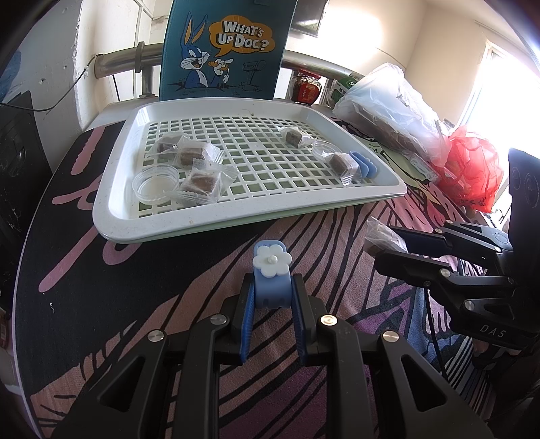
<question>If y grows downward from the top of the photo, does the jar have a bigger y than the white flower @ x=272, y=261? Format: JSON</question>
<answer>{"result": "no"}</answer>
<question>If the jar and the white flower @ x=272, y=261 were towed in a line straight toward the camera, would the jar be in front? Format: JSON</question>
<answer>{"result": "no"}</answer>
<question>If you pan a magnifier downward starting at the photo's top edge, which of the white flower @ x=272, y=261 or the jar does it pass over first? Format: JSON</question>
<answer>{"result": "the jar"}</answer>
